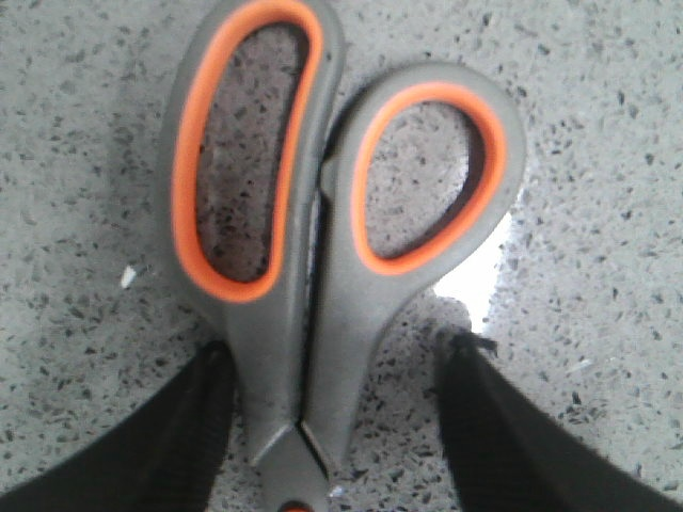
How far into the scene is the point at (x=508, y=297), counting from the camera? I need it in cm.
Along the camera's viewing axis, the point at (x=508, y=297) is 12.4 centimetres out.
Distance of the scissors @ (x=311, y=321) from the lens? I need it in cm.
The range from the camera to the scissors @ (x=311, y=321) is 11.7 centimetres.
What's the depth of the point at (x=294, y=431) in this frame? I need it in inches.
The camera is separated from the point at (x=294, y=431) by 4.7 inches.
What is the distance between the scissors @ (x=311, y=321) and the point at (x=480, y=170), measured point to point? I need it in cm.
The distance of the scissors @ (x=311, y=321) from the point at (x=480, y=170) is about 5.2 centimetres.
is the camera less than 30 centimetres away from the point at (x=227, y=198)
yep
